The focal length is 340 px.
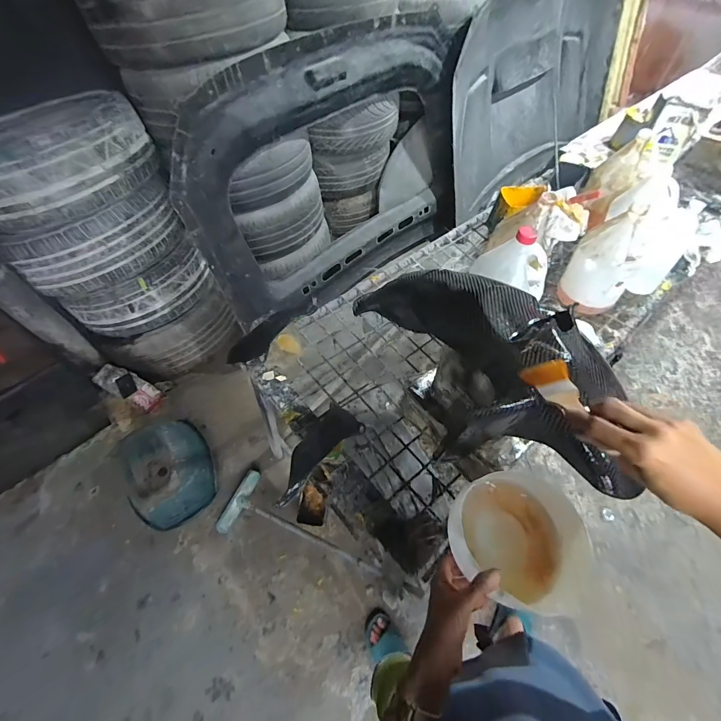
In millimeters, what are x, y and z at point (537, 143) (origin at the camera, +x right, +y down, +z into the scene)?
(1143, -1397, 2222)

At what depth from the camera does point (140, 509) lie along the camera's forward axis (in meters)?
1.241

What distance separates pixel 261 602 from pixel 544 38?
117.80 inches

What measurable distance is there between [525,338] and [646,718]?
1.403 metres

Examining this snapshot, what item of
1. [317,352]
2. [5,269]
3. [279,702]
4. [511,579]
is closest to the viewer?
[511,579]

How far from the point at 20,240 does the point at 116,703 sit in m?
1.537

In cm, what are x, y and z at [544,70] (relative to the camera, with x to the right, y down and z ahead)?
(105.7, -166.5, 197.9)

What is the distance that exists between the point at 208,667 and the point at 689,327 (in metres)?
2.618

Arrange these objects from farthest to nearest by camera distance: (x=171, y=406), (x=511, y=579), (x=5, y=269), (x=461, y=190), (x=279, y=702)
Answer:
1. (x=461, y=190)
2. (x=171, y=406)
3. (x=5, y=269)
4. (x=279, y=702)
5. (x=511, y=579)

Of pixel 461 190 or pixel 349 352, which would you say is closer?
pixel 349 352

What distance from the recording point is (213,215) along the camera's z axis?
128.0 centimetres

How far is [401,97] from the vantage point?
5.951ft

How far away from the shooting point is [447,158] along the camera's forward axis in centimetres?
178.7

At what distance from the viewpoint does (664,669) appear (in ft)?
3.590

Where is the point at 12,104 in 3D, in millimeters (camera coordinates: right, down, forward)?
(-1230, -903, 1218)

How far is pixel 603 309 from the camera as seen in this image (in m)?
0.944

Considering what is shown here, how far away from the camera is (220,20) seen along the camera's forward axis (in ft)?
3.578

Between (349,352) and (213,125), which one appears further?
(213,125)

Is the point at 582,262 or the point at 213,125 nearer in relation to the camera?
the point at 582,262

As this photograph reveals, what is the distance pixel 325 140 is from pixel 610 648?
2.306 metres

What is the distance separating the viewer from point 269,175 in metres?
1.444

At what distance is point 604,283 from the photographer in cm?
88.9

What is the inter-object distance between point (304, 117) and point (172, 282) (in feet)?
2.816
